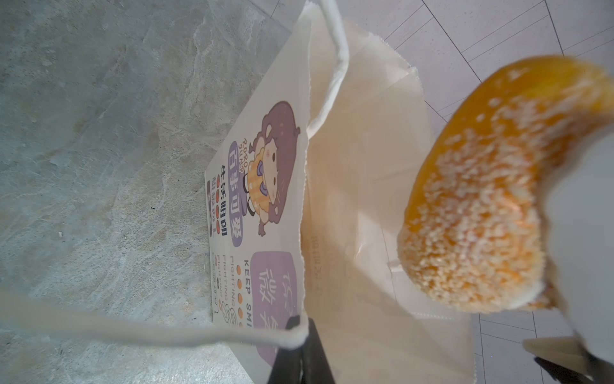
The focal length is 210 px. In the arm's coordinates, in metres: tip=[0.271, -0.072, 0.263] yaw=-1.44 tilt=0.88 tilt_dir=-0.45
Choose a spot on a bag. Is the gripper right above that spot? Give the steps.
Bag: at (286, 184)
Going straight down, the gripper lands at: (271, 313)
Error right in the picture ~ -0.006 m, after correcting for the viewing angle (in raw pixels, the point is right of the landing spot)
Error up in the picture ~ 0.059 m
Picture right, in the arm's axes = (cos(yaw), sin(yaw)) = (cos(-1.44), sin(-1.44)) = (0.130, -0.991)
Picture up, in the arm's axes = (-sin(yaw), cos(yaw)) = (0.991, 0.130)
Move = error right * picture right + error up * picture up = -0.006 * (0.130, -0.991) + 0.059 * (0.991, 0.130) = (0.058, 0.014) m
Target = tip + move = (0.271, -0.072) + (0.058, 0.014) = (0.329, -0.058) m
Distance to move = sqrt(0.058**2 + 0.014**2) = 0.060 m
Lined up (within 0.02 m)? 0.060 >= 0.02, so no
